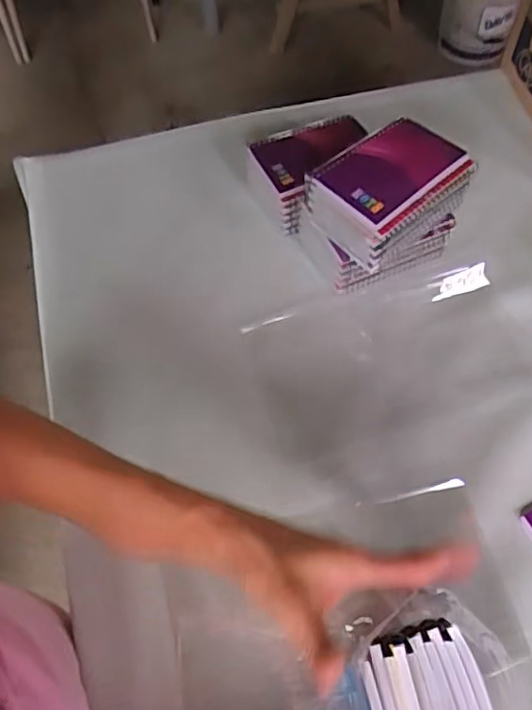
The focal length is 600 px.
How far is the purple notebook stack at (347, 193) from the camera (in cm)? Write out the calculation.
Opposite edges: (245, 168), (477, 168)
Actual size ≈ 23.7 cm
Size in pixels = 477 − 245 = 232 px
Distance from the camera = focal length × actual size ÷ size in pixels = 600 × 23.7 ÷ 232 = 61.3 cm
